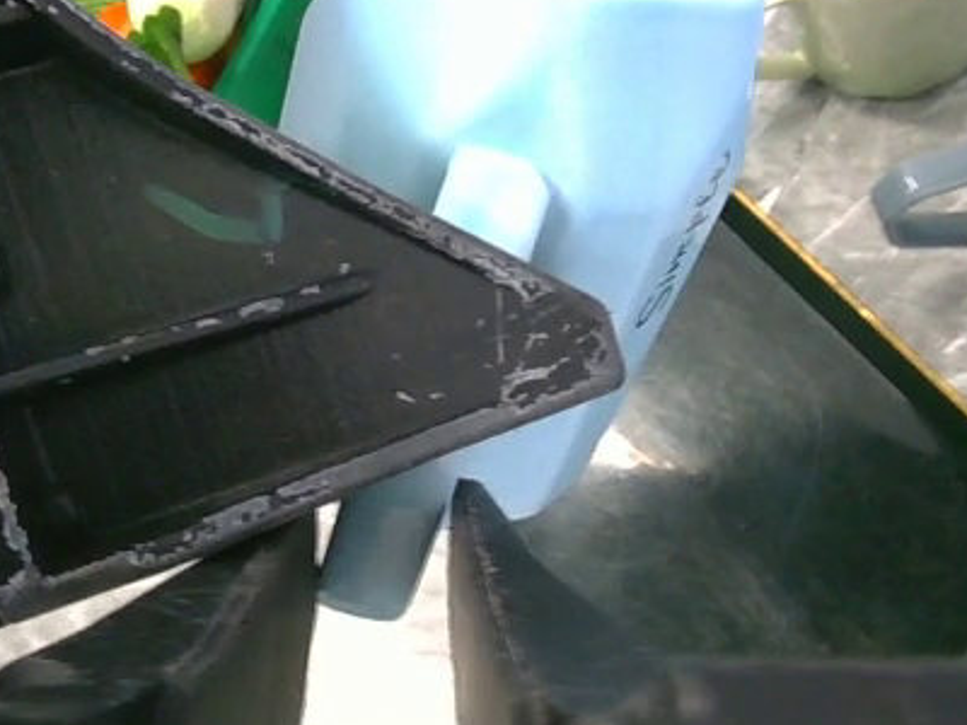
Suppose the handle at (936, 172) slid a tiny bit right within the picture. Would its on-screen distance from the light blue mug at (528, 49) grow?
Yes.
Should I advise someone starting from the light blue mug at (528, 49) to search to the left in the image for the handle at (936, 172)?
No.
